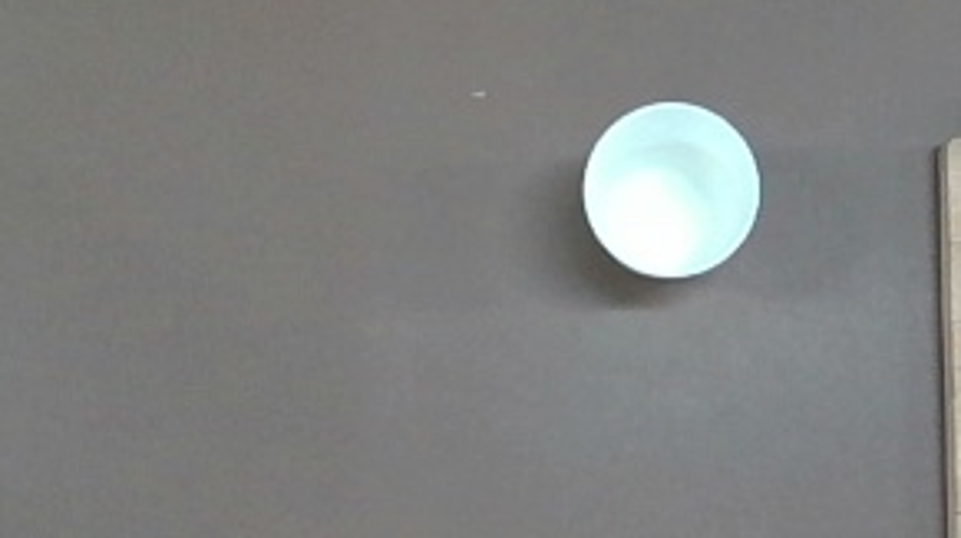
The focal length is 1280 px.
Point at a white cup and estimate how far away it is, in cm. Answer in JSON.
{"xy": [668, 169], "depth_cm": 61.2}
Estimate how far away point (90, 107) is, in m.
0.642
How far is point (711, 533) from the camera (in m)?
0.636
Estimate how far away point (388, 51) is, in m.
0.640
